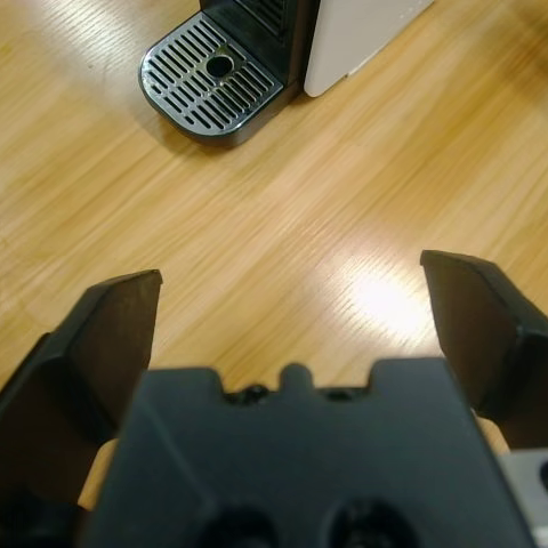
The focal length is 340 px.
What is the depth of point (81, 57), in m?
0.248
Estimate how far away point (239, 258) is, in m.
0.239
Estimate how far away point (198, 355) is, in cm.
22.5
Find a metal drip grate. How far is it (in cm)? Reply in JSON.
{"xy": [201, 79], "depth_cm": 23.2}
